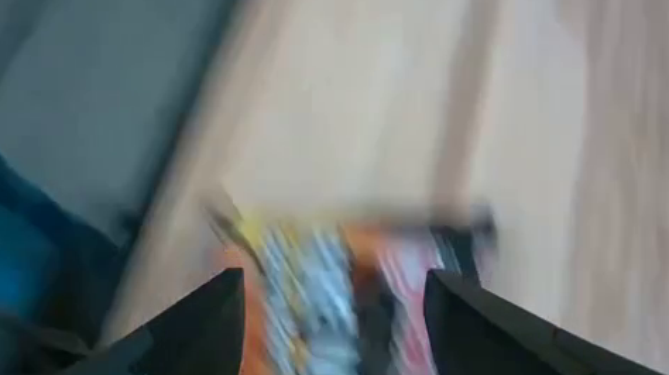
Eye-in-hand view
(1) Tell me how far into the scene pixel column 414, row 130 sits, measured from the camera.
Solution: 22.9 centimetres
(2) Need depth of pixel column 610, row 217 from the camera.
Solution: 19.4 centimetres
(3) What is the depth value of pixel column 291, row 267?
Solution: 17.4 centimetres
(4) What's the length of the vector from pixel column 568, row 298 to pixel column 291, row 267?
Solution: 10.9 centimetres
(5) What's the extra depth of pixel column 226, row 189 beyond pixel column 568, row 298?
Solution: 5.2 centimetres
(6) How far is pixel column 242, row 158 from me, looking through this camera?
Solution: 24.2 centimetres
